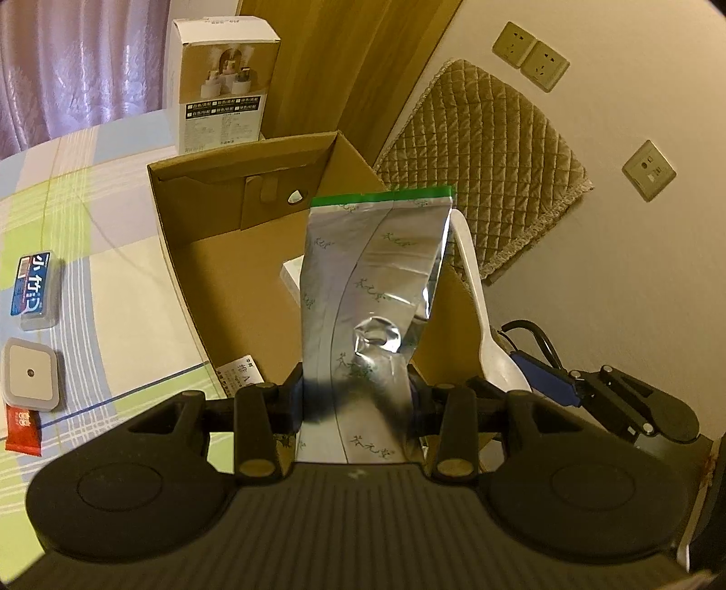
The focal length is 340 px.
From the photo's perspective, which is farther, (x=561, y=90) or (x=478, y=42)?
(x=478, y=42)

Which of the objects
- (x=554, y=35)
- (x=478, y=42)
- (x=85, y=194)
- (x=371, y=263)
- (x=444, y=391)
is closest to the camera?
(x=444, y=391)

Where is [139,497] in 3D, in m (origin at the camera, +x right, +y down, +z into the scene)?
(-0.040, 0.038, 0.044)

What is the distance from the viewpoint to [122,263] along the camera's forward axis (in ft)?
1.04

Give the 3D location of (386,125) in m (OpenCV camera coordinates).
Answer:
(0.081, -0.454, 0.860)

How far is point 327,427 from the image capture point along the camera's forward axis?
0.12m

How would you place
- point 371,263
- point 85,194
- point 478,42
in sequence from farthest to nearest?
point 478,42 → point 85,194 → point 371,263

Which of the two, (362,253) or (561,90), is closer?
(362,253)

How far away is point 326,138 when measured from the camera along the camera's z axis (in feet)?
1.12

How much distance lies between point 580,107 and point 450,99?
0.942ft

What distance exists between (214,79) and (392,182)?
563 millimetres

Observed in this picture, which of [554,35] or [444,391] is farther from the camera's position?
[554,35]

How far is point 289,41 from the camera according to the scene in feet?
1.60

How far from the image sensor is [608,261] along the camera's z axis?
547 millimetres

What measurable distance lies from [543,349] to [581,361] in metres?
0.24

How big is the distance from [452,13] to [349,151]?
0.60 meters

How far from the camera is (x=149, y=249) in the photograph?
13.35 inches

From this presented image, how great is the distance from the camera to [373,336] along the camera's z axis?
0.405ft

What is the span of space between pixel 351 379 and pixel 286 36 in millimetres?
613

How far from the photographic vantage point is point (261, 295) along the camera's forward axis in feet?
1.19

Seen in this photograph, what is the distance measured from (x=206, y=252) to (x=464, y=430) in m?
0.36

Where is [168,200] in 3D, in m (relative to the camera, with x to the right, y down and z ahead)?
(-0.183, -0.086, 0.285)

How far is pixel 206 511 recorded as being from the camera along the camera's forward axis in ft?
0.15
